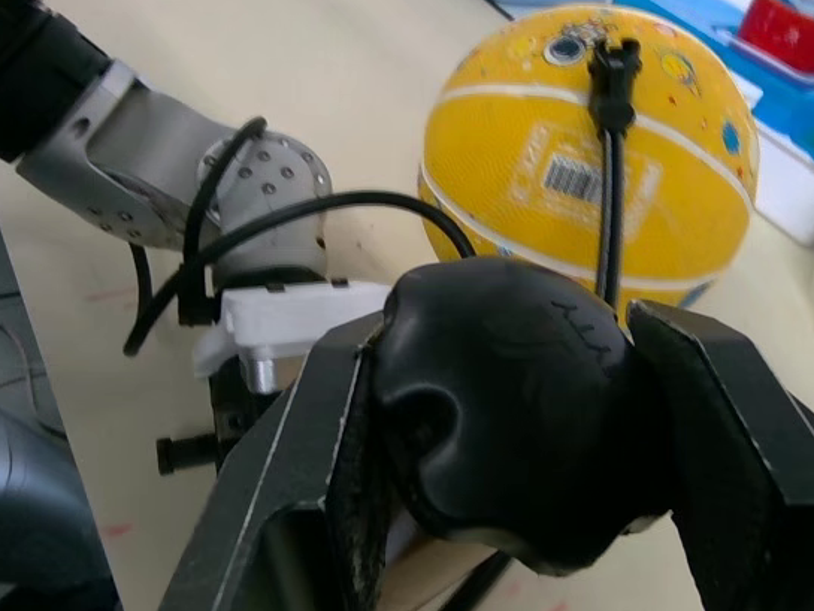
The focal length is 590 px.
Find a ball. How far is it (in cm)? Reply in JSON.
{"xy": [511, 163], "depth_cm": 22.9}
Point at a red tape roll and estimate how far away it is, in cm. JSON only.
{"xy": [793, 21], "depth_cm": 49.8}
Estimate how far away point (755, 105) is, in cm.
47.4
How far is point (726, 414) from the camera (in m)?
0.06
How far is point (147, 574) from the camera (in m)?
0.21
